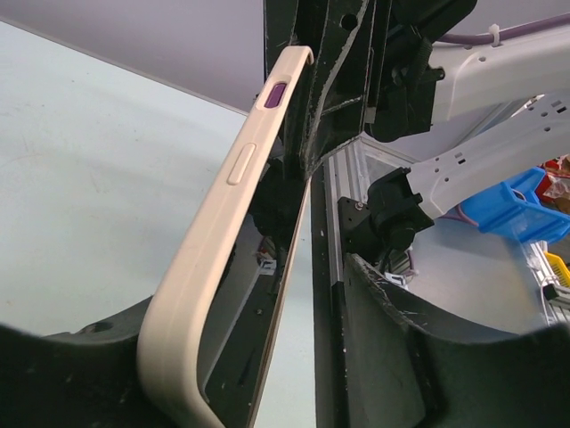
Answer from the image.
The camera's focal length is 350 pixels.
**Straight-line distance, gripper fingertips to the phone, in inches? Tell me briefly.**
The distance separating the phone from the fingertips is 3.2 in.

